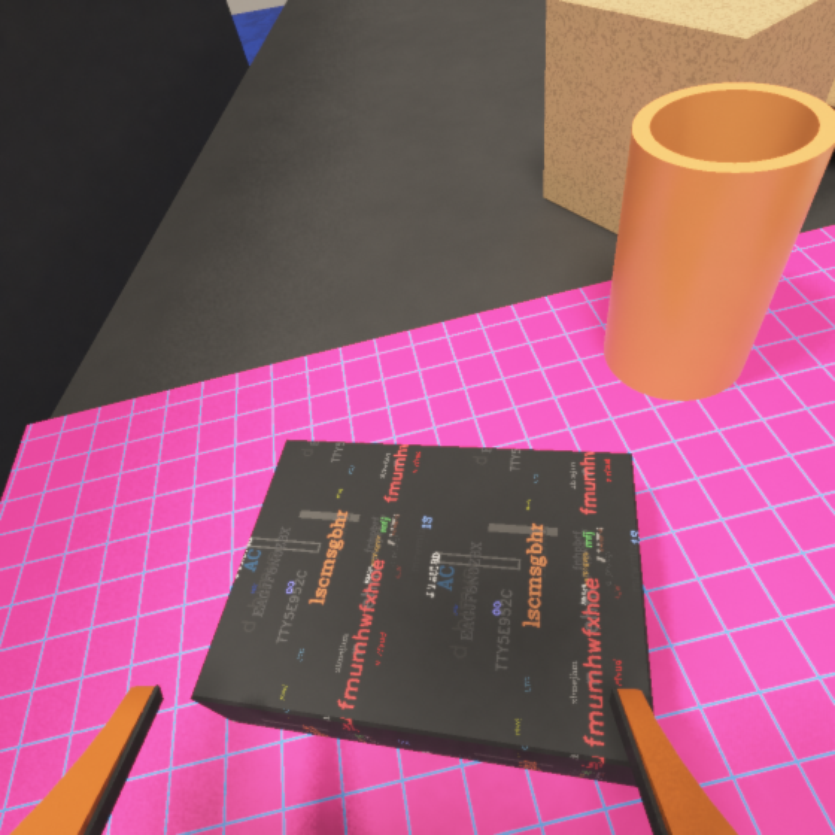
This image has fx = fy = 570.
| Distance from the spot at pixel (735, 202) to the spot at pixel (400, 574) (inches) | 5 in |
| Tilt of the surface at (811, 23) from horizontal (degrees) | 90° |
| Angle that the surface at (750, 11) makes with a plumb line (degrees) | 90° |
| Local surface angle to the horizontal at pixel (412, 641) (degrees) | 0° |
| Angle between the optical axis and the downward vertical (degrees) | 40° |
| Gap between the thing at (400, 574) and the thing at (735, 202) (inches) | 2 in |
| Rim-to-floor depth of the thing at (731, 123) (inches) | 3 in |
